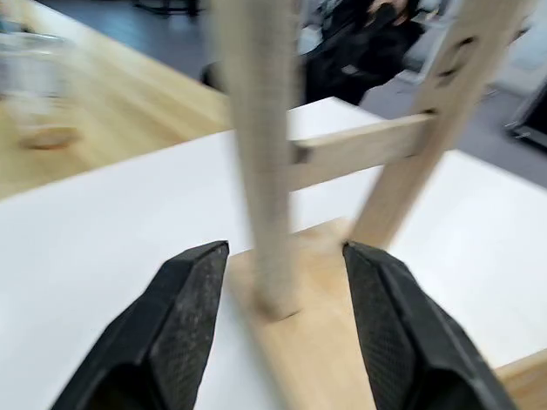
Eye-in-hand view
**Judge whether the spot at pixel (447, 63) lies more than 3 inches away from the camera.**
Yes

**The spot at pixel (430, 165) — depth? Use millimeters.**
Approx. 166 millimeters

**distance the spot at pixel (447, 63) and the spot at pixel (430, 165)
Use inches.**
Approx. 2.2 inches

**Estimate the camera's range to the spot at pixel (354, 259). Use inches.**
Approx. 3.4 inches

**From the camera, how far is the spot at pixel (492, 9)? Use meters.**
Approx. 0.120 meters

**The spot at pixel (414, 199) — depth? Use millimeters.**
Approx. 186 millimeters

